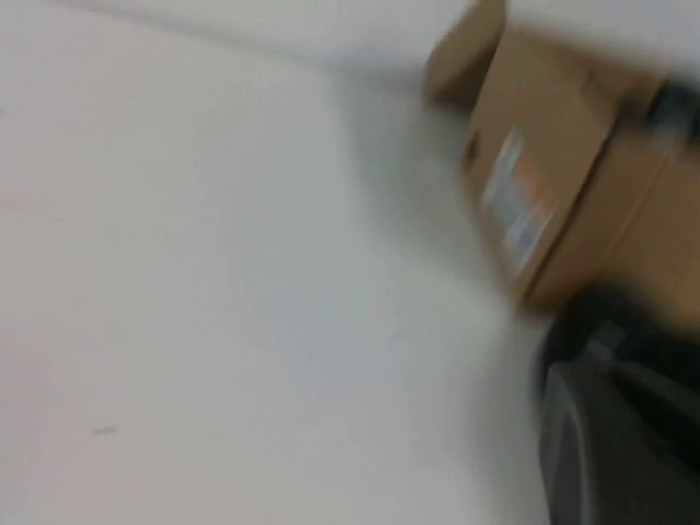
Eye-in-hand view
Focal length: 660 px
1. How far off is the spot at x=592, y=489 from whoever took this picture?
roughly 7.1cm
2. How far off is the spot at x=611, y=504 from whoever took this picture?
roughly 6.7cm
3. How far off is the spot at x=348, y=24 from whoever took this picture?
roughly 53.6cm
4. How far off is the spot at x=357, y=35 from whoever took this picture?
roughly 54.3cm
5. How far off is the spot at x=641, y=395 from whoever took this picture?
roughly 9.8cm
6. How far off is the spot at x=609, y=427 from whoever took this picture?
roughly 8.6cm
